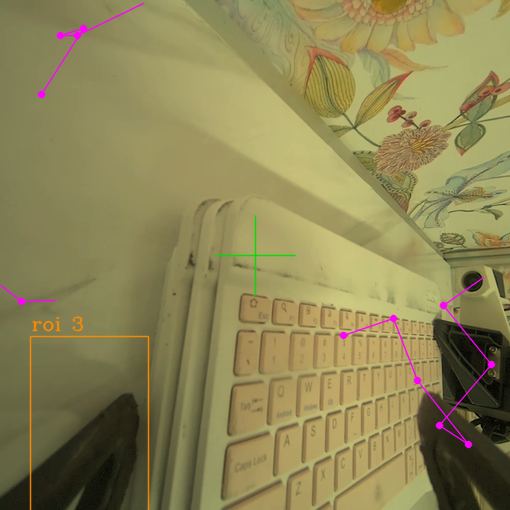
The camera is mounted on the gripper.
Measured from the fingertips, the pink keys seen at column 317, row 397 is 3.3 cm away.
